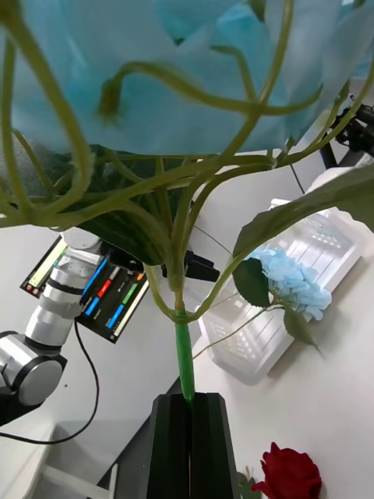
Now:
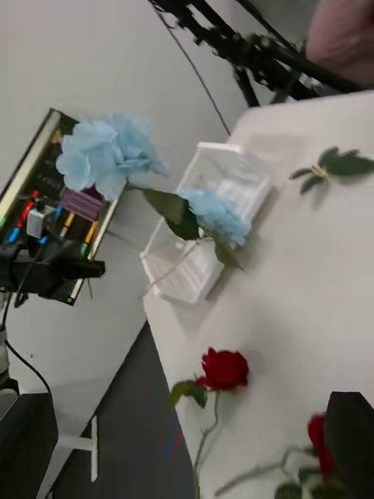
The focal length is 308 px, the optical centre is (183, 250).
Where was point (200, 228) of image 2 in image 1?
[270, 293]
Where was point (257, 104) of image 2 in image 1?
[336, 164]
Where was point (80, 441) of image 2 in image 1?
[96, 490]
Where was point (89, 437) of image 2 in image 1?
[107, 488]
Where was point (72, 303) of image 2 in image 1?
[114, 341]
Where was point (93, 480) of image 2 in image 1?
out of view
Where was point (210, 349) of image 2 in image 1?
[273, 445]
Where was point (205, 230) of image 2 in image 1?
[275, 296]
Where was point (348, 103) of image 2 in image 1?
out of view
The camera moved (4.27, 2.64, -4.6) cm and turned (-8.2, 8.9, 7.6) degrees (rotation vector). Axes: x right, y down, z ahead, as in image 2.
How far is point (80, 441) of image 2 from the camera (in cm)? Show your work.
Match in image 1: (96, 490)
Lens distortion: small
Without the rotation = (96, 490) rotated by (8.2, -8.9, -7.6) degrees = (82, 446)
Disparity in y = 446 - 441 = 5 px, too small to triangulate
Estimated depth: about 278.8 cm
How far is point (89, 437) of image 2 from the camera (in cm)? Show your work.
Match in image 1: (107, 488)
Lens distortion: small
Without the rotation = (107, 488) rotated by (8.2, -8.9, -7.6) degrees = (92, 442)
Disparity in y = 442 - 437 = 5 px, too small to triangulate
Estimated depth: about 300.7 cm
